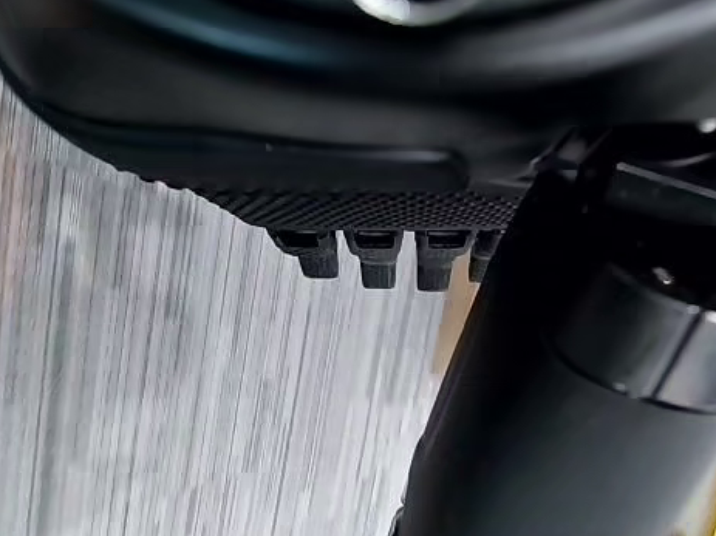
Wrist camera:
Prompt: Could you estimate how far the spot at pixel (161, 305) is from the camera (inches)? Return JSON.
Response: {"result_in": 26.2}

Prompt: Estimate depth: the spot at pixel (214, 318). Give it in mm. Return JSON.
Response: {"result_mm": 738}

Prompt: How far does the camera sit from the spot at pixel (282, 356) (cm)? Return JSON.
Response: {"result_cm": 86.7}

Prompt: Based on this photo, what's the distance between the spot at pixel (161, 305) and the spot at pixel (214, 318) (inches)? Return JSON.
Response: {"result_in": 3.5}

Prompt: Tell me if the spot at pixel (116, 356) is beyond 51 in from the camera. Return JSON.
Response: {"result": false}

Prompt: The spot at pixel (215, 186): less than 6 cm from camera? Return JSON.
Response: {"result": false}

